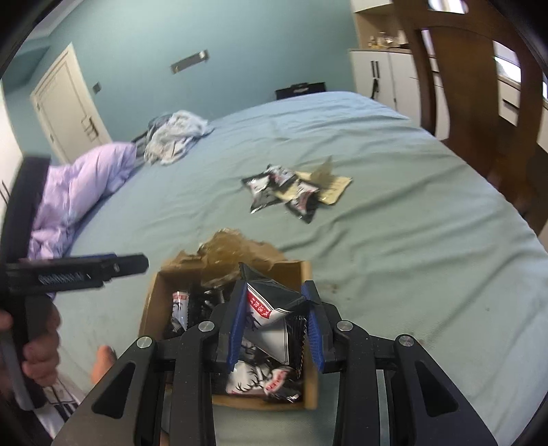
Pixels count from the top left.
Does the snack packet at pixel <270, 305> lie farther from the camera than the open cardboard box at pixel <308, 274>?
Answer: Nope
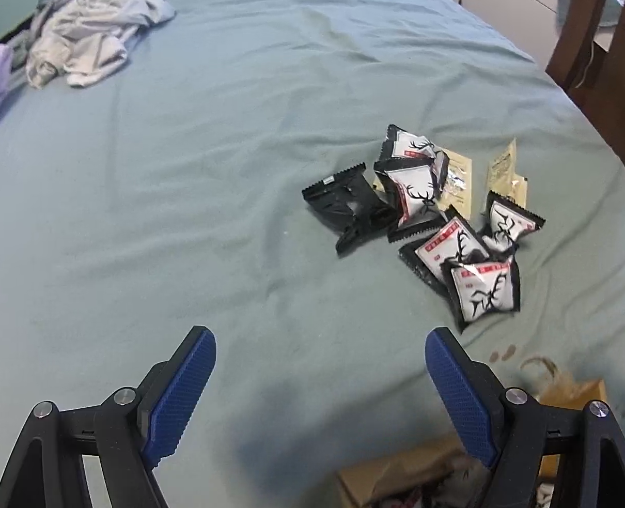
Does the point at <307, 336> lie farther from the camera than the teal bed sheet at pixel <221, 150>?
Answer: Nope
